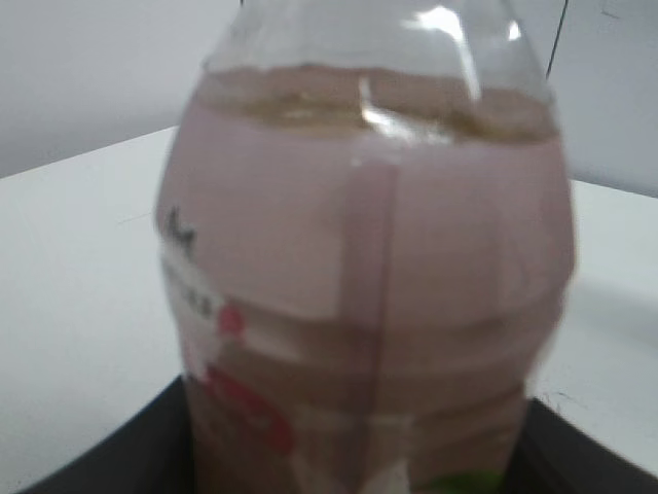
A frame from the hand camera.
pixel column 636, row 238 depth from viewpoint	392 millimetres
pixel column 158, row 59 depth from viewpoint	569 millimetres
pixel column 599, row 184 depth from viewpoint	478 millimetres
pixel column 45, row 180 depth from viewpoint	428 millimetres
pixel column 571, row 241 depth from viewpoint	378 millimetres
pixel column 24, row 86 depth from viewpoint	478 millimetres
